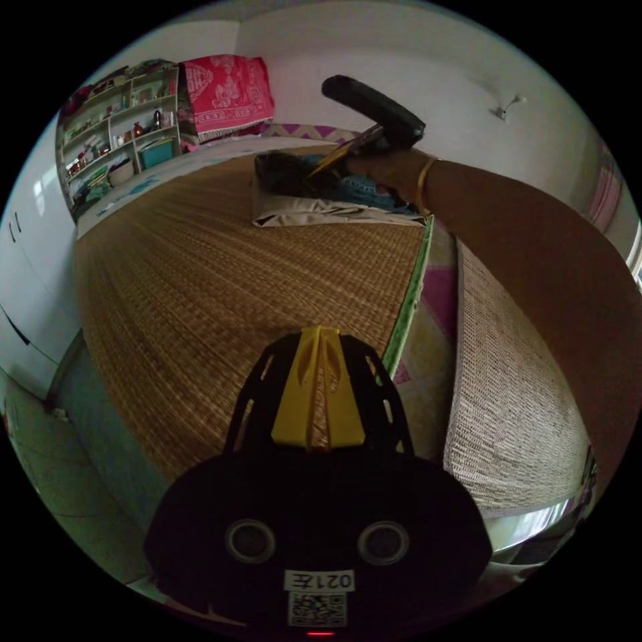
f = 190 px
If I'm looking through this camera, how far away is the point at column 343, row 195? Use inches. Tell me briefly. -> Approximately 13.0 inches.
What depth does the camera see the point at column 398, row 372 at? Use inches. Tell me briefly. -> Maybe 9.3 inches.
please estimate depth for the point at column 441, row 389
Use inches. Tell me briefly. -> 9.0 inches, roughly.
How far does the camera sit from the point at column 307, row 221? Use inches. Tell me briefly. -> Roughly 13.4 inches from the viewpoint.
